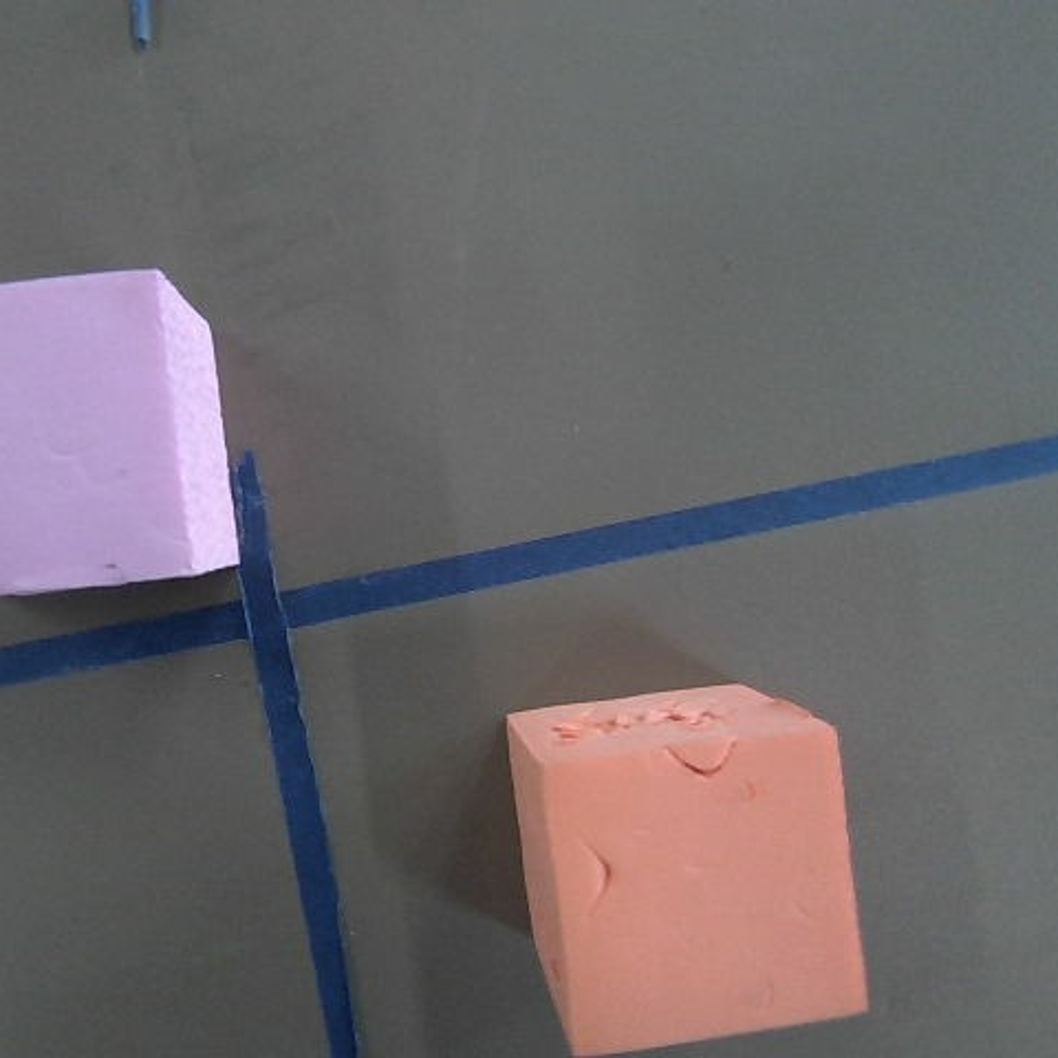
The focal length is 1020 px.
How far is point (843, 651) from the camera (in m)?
0.268
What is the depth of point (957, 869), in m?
0.271
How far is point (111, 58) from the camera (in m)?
0.253
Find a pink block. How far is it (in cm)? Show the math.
Pixel: (38, 441)
Endpoints: (17, 284), (49, 588)
Size in the image = √((49 − 17)² + (588 − 284)²) = 306 px
Real size ≈ 5.8 cm
Depth = focal length × real size ÷ size in the image = 1020 × 5.8 ÷ 306 = 19.3 cm
